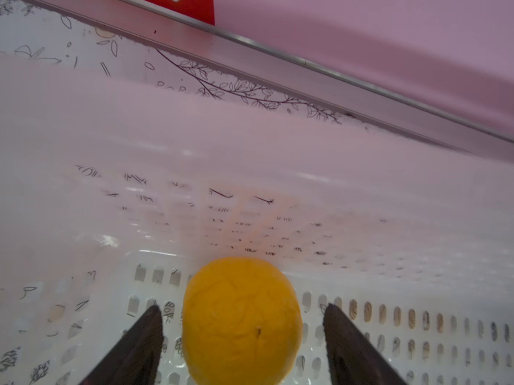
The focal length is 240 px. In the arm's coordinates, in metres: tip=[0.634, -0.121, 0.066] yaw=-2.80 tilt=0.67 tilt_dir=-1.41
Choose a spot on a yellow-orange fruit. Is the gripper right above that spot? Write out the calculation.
Yellow-orange fruit: pixel (242, 327)
Going straight down, the gripper lands at: (242, 320)
Gap right in the picture: about 0.000 m
Gap up in the picture: about -0.003 m
Picture right, in the arm's axes = (cos(yaw), sin(yaw)) = (cos(-2.80), sin(-2.80)) = (-0.942, -0.335)
Picture up, in the arm's axes = (-sin(yaw), cos(yaw)) = (0.335, -0.942)
Move = gap right * picture right + gap up * picture up = 0.000 * (-0.942, -0.335) + (-0.003) * (0.335, -0.942) = (-0.001, 0.003) m
Target = tip + move = (0.634, -0.121) + (-0.001, 0.003) = (0.633, -0.118) m
Distance to move = sqrt((-0.001)^2 + 0.003^2) = 0.003 m
Lined up (within 0.02 m)? 0.003 < 0.02, so yes
